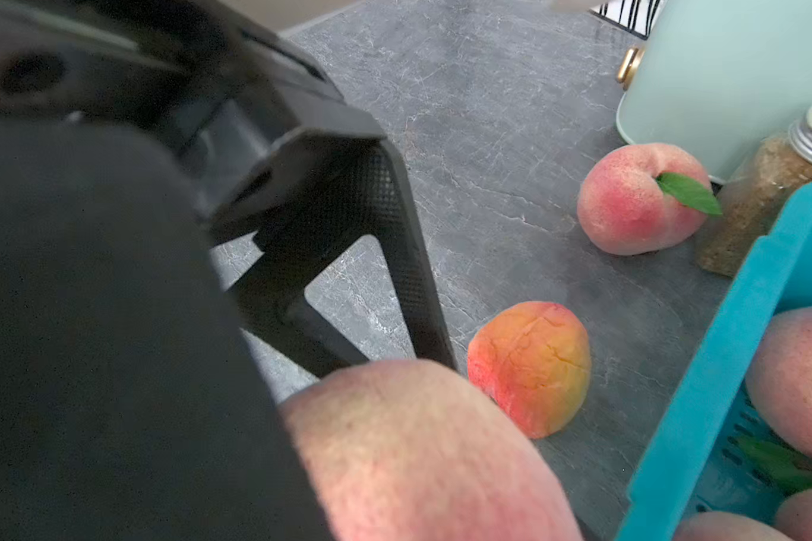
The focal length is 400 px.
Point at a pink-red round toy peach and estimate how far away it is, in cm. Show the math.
Position in the image: (634, 219)
Edge pixels: (634, 145), (652, 250)
Span in pixels = sqrt((652 - 634)**2 + (250 - 145)**2) = 107 px
Physical span ~ 6.9 cm
Distance = focal length * physical span / span in pixels = 400 * 6.9 / 107 = 25.8 cm
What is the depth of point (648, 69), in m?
0.308
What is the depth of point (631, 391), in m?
0.260
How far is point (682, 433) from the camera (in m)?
0.152
